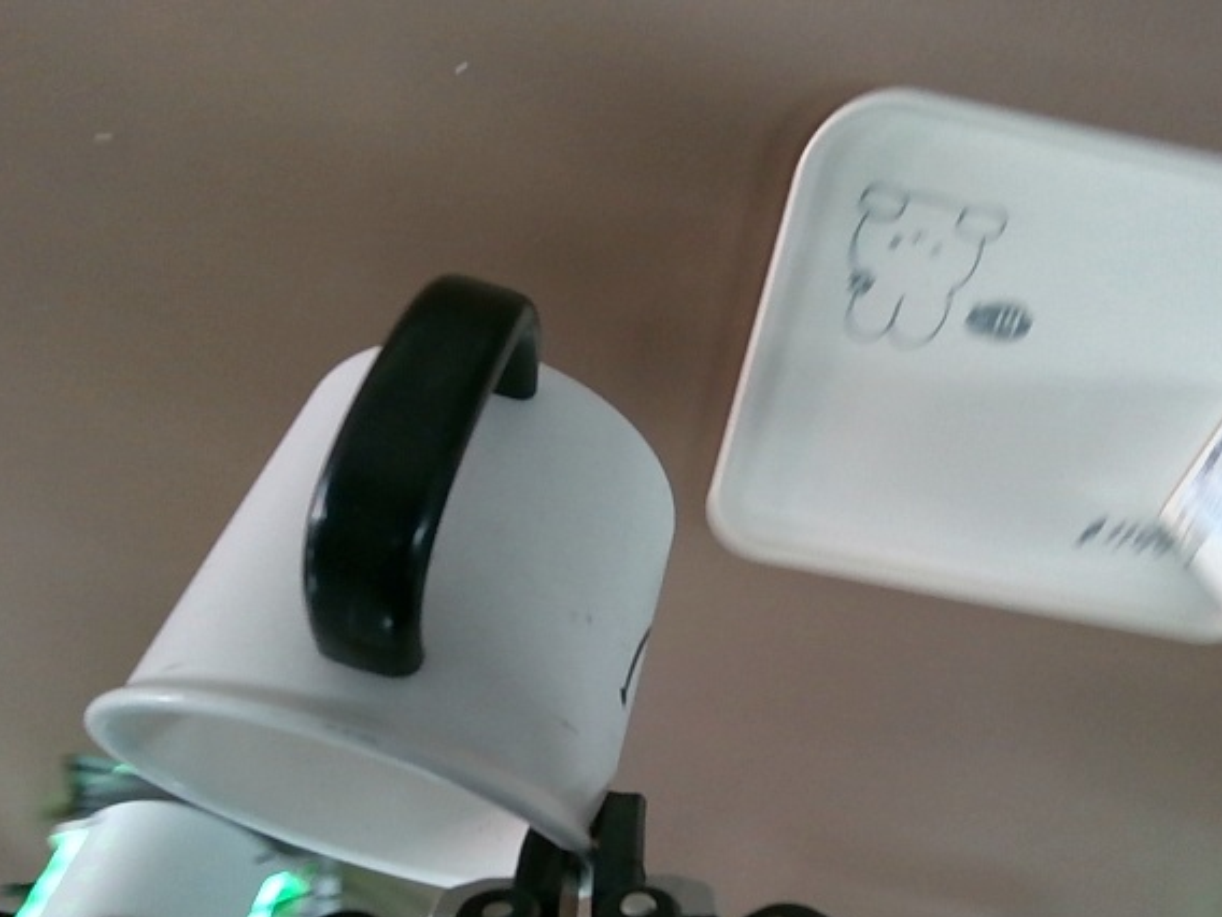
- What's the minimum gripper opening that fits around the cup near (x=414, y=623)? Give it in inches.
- Roughly 3.1 in.
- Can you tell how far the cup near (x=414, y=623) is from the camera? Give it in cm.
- 11.4 cm from the camera.
